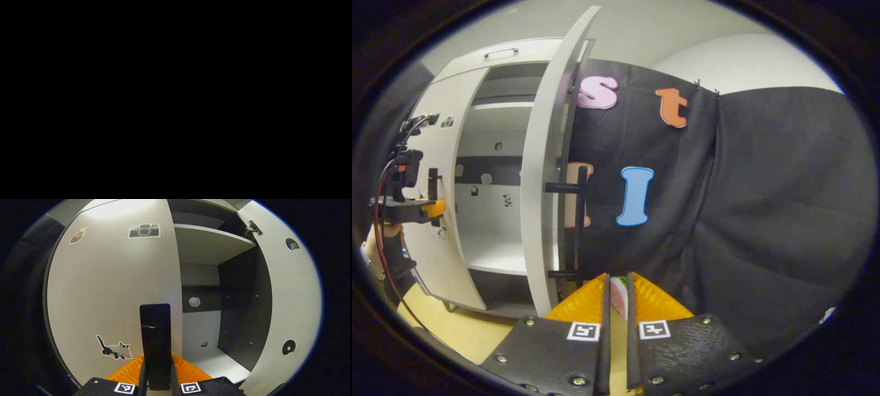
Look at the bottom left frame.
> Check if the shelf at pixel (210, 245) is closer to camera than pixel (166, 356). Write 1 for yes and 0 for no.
0
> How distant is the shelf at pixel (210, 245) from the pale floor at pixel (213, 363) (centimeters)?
44.0 cm.
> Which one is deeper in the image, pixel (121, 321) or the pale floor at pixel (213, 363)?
The pale floor at pixel (213, 363).
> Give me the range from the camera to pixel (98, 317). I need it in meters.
0.119 m.
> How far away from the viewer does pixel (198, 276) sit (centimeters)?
44.3 cm.
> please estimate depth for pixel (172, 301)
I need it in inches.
5.2 in.
